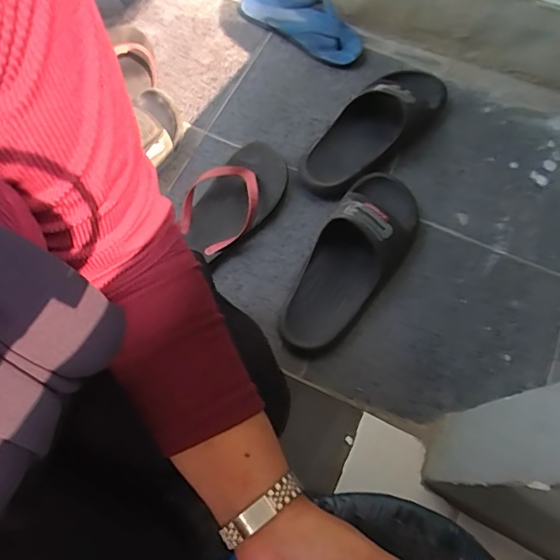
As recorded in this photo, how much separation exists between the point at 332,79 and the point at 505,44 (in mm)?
280

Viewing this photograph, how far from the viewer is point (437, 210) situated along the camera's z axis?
2.456 feet

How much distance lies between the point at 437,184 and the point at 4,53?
679 millimetres

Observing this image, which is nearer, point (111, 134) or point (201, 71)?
point (111, 134)

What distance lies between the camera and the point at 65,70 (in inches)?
8.10

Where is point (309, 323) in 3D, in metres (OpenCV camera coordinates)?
(0.039, 0.056, 0.652)

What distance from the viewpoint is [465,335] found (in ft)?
2.232

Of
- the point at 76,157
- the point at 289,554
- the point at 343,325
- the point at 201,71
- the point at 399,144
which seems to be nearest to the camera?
the point at 76,157

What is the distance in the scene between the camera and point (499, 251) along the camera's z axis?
73.1cm

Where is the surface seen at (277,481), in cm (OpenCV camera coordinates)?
(-0.1, 12.8, 32.3)

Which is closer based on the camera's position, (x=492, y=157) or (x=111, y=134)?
(x=111, y=134)

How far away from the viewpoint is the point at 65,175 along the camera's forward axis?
0.774ft

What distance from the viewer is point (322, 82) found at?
2.776ft

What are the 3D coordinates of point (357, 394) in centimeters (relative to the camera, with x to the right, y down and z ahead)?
(9.9, 14.5, 64.5)

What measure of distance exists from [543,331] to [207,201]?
0.496 m

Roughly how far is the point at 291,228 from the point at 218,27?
420 mm

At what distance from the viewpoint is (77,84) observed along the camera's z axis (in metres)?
0.214

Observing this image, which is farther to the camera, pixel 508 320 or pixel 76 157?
pixel 508 320

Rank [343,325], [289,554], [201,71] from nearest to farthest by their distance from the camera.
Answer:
[289,554]
[343,325]
[201,71]

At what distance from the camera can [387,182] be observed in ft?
2.377

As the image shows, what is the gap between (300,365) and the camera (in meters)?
0.659

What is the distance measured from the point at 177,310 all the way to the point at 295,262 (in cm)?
38.8

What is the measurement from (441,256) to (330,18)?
470 millimetres
